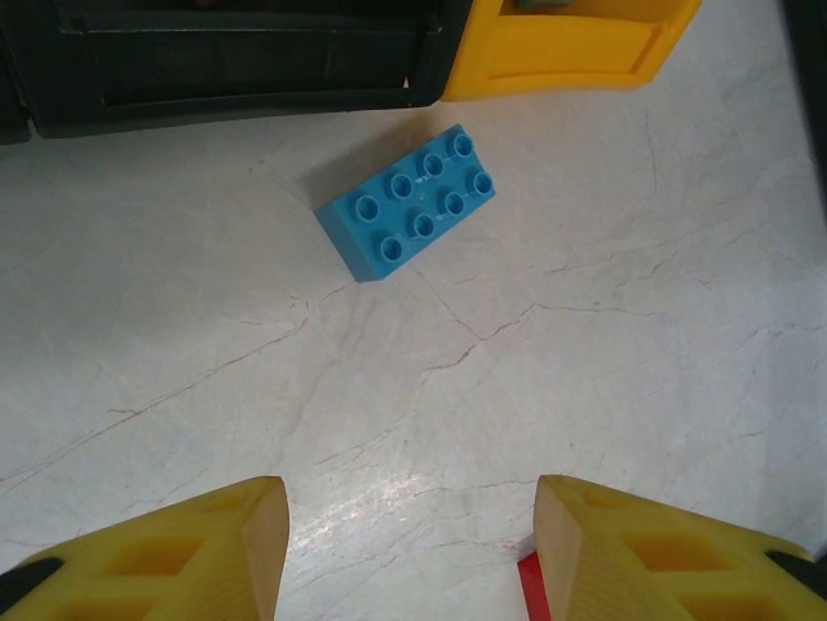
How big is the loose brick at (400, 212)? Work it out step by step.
True size ≈ 6.6 cm
Opposite edges: (338, 251), (480, 164)
Size in pixels = √((480 − 338)² + (251 − 164)²) = 167 px
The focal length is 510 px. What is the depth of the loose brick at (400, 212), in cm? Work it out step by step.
Distance = focal length × true size / size in pixels = 510 × 6.6 / 167 = 20.2 cm
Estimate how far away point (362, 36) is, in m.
0.146
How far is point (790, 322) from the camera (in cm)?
36.0
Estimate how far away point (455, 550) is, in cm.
21.6
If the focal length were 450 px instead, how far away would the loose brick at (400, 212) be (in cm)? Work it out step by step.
Distance = focal length × true size / size in pixels = 450 × 6.6 / 167 = 17.8 cm
